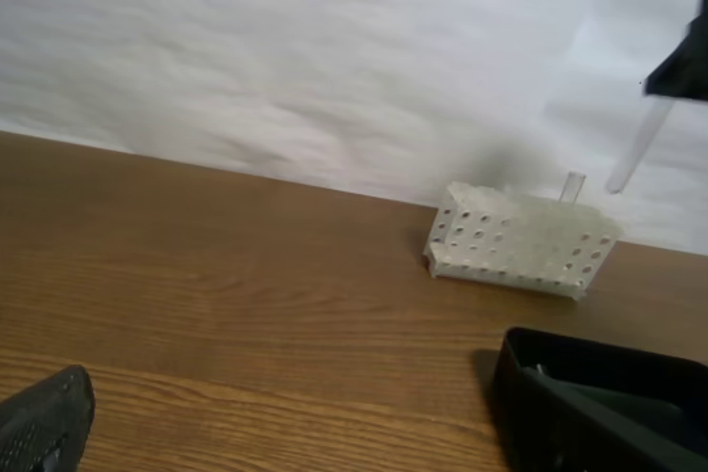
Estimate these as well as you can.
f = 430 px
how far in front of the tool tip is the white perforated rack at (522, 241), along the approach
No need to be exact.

roughly 35 cm

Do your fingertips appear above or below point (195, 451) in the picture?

above

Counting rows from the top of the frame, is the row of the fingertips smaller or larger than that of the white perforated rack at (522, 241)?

larger

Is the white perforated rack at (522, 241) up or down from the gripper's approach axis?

down

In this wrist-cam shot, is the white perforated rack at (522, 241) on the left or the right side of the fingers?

right

